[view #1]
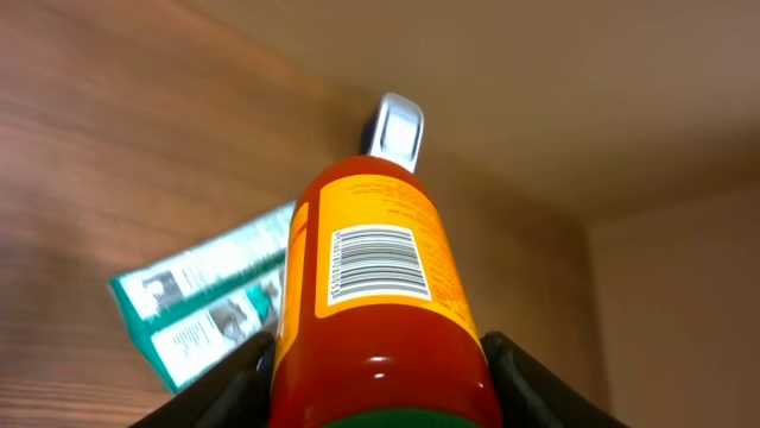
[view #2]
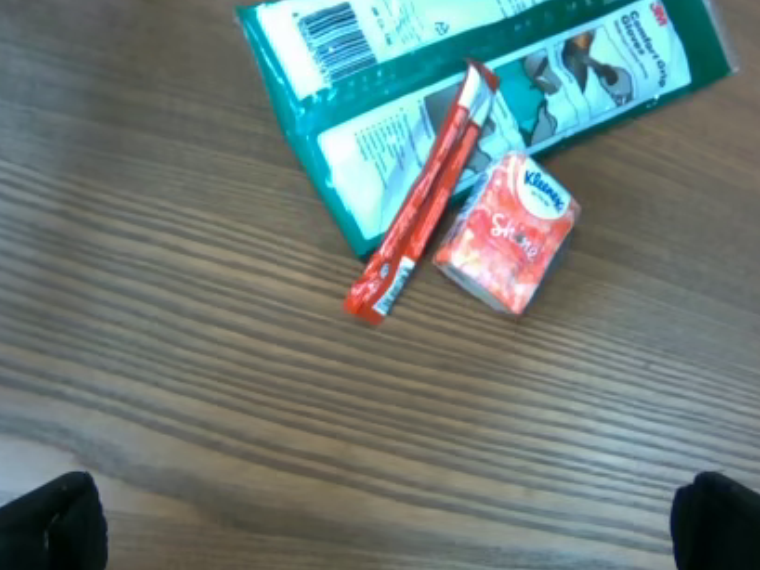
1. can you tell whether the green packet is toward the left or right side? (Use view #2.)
right
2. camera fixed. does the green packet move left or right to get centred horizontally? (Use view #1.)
right
